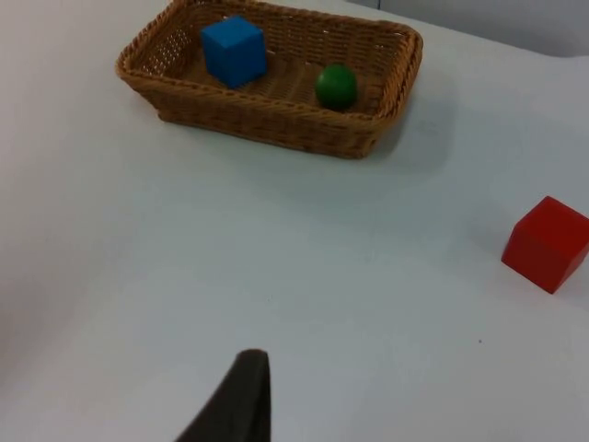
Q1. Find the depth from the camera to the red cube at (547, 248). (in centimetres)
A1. About 43.7 cm from the camera.

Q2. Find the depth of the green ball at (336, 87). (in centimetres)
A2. About 57.9 cm from the camera.

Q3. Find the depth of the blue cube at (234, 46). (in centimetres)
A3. About 59.9 cm from the camera.

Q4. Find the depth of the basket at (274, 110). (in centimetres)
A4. About 52.5 cm from the camera.

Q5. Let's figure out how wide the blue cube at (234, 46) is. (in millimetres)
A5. I'd say 68 mm.

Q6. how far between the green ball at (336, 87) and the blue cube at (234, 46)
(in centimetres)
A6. 11.9 cm or so.

